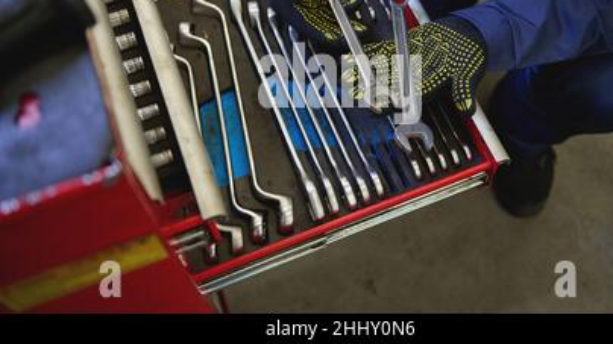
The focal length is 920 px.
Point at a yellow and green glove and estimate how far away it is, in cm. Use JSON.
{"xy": [436, 59], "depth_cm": 104.6}
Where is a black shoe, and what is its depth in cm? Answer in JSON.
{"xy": [525, 184], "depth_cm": 147.0}
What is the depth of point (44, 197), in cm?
72.1
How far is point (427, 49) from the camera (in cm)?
105.3
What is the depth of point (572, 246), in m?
1.480
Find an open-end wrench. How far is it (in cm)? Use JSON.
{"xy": [248, 141], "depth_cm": 102.3}
